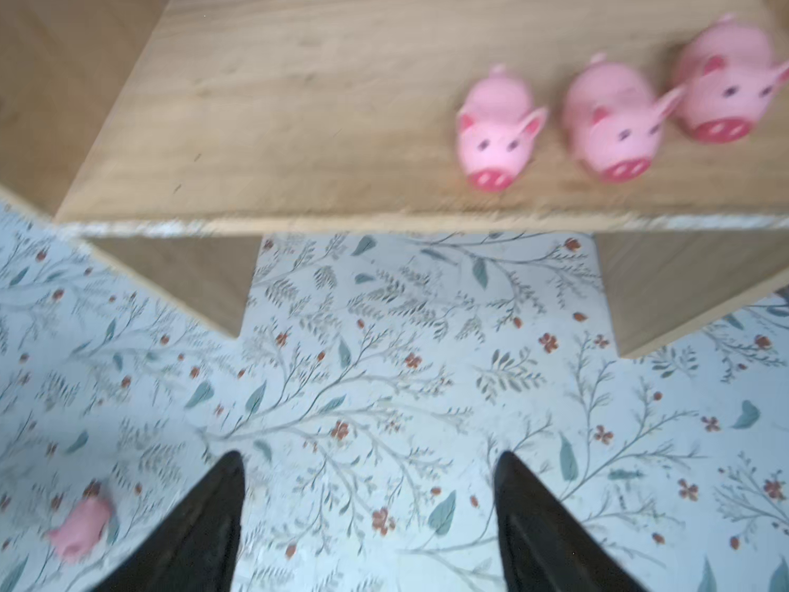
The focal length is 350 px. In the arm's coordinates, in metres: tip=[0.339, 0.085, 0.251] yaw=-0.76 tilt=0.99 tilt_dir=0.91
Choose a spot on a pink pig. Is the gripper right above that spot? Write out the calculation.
Pink pig: pixel (730, 75)
Where the gripper would land: (408, 476)
Error right in the image ≈ 0.142 m
Error up in the image ≈ 0.122 m
Image right, in the arm's axes = (cos(yaw), sin(yaw)) = (cos(-0.76), sin(-0.76)) = (0.725, -0.689)
Image up, in the arm's axes = (-sin(yaw), cos(yaw)) = (0.689, 0.725)
Move = error right × image right + error up × image up = 0.142 × (0.725, -0.689) + 0.122 × (0.689, 0.725) = (0.187, -0.009) m
Goal = tip + move = (0.339, 0.085) + (0.187, -0.009) = (0.526, 0.076) m
Length of the move = √(0.187² + (-0.009)²) = 0.187 m
Lined up (within 0.02 m)? 0.187 ≥ 0.02, so no
